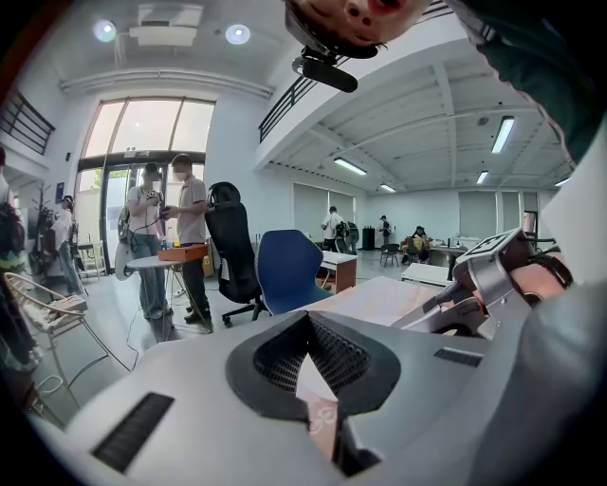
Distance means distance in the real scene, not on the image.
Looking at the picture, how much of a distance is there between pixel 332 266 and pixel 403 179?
15.945ft

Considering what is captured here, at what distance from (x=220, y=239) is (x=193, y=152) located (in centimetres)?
326.2

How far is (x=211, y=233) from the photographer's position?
3.124ft

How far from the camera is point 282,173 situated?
369.3 cm

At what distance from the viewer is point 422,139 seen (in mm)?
1937

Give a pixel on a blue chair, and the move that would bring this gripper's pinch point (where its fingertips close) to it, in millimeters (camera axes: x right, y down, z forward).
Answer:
[284,270], offset (-134, 109, 711)

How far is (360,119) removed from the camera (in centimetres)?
176.7

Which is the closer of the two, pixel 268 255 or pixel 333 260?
pixel 268 255

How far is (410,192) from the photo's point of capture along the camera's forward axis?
4613 mm

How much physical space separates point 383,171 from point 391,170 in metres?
0.423

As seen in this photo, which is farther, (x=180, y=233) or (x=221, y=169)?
(x=221, y=169)

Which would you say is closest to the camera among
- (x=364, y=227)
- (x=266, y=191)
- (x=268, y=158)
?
(x=268, y=158)

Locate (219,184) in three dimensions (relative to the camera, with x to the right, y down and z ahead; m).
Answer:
(-0.545, -0.367, 0.794)

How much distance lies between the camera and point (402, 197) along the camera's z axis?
481.6 centimetres

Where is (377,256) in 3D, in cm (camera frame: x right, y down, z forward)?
(253.6, 51.5, 476.8)

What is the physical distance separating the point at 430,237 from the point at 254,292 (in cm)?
609.1

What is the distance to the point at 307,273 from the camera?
0.897 m

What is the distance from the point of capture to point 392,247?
3.588 meters
